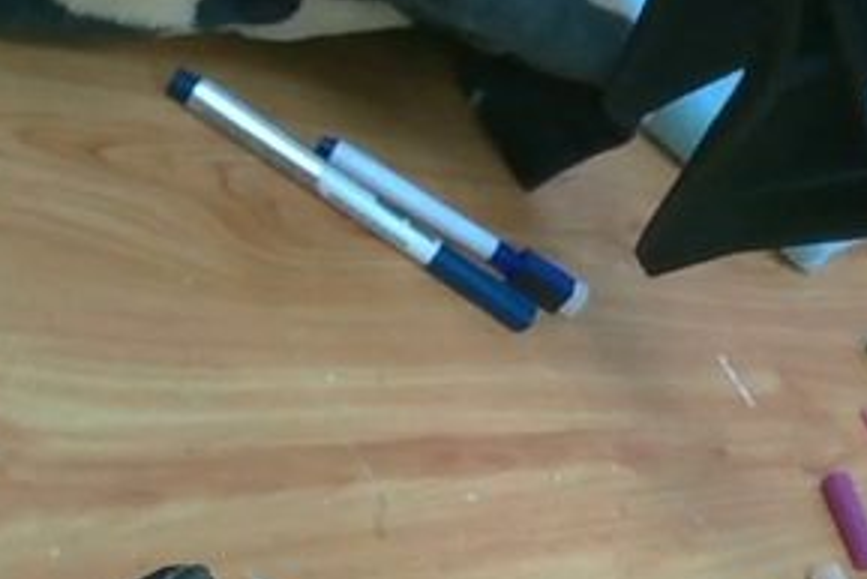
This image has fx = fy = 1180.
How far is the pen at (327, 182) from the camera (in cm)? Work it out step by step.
Actual size ≈ 14.1 cm
Opposite edges: (175, 78), (532, 322)
Apparent size = sqrt((532 - 175)^2 + (322 - 78)^2) = 432 px
Depth = focal length * actual size / apparent size = 1180 * 14.1 / 432 = 38.5 cm
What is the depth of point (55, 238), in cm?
31.8
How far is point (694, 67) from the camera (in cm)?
39.3
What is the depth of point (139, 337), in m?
0.319
